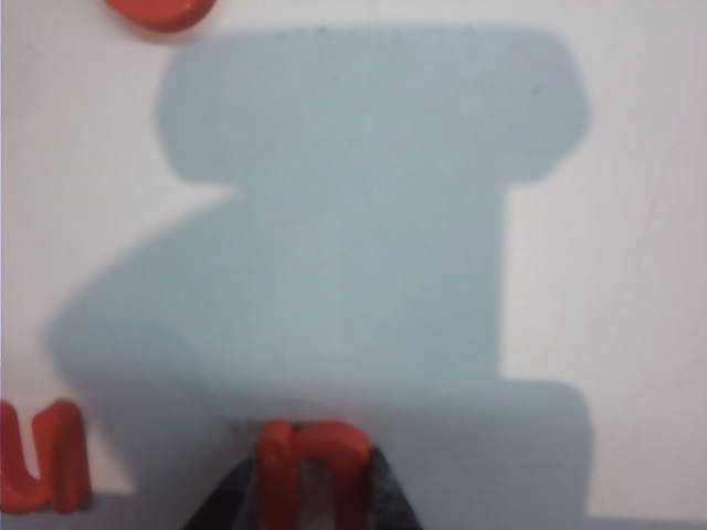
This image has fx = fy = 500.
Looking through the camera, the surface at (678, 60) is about 93 mm away.
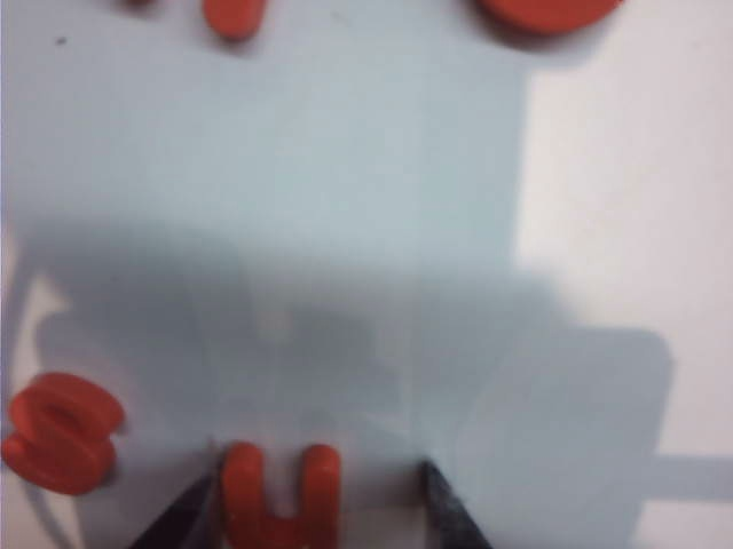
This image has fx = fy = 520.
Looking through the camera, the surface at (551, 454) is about 98 mm away.
